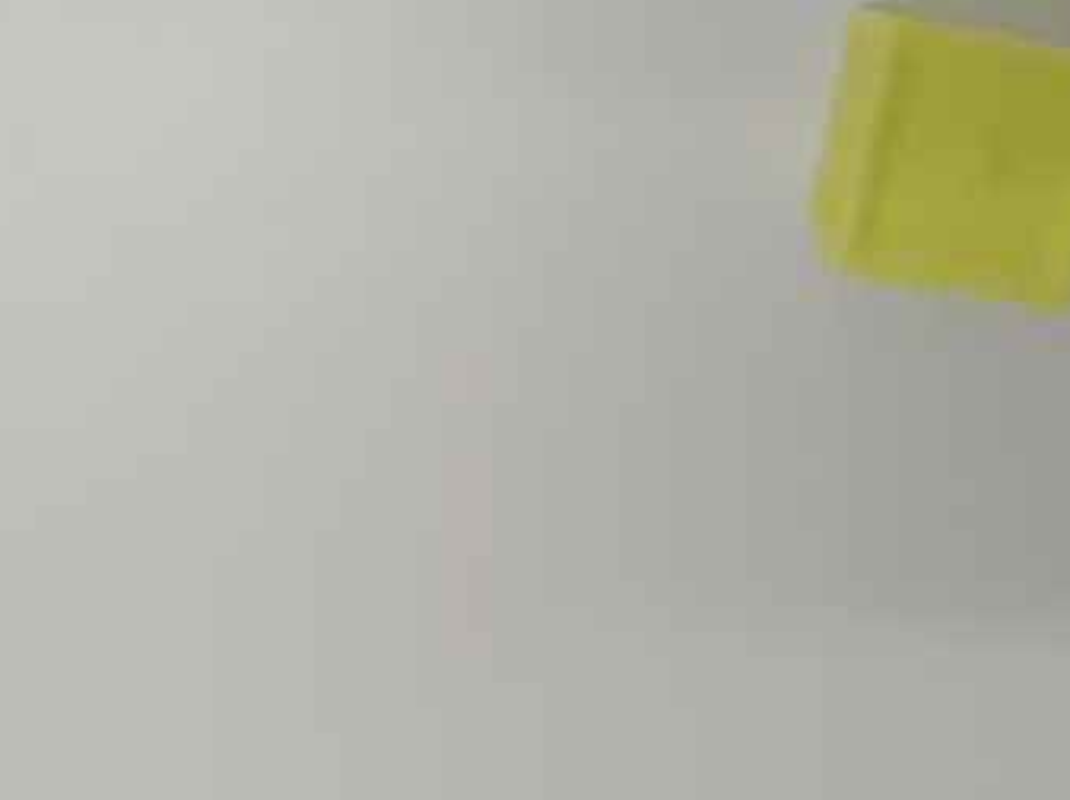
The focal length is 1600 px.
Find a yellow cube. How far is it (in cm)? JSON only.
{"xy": [973, 138], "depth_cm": 34.7}
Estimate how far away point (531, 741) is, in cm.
44.5
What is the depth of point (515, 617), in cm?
43.4
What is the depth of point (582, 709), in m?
0.443
